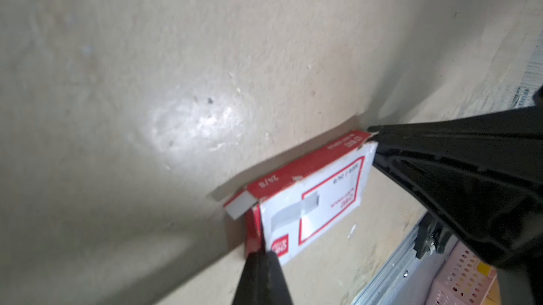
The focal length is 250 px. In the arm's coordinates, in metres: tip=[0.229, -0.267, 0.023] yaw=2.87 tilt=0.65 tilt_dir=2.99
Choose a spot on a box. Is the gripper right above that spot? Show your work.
Box: pixel (294, 202)
Spot straight below the gripper: (240, 245)
Gap right in the image ~ 0.018 m
Gap up in the image ~ 0.018 m
Image right, in the arm's axes = (cos(yaw), sin(yaw)) = (cos(2.87), sin(2.87)) = (-0.963, 0.268)
Image up, in the arm's axes = (-sin(yaw), cos(yaw)) = (-0.268, -0.963)
Move = gap right * image right + gap up * image up = 0.018 * (-0.963, 0.268) + 0.018 * (-0.268, -0.963) = (-0.022, -0.013) m
New position = tip + move = (0.229, -0.267) + (-0.022, -0.013) = (0.207, -0.280) m
Distance to move = sqrt((-0.022)**2 + (-0.013)**2) = 0.026 m
Lined up (within 0.02 m)? 0.026 >= 0.02, so no
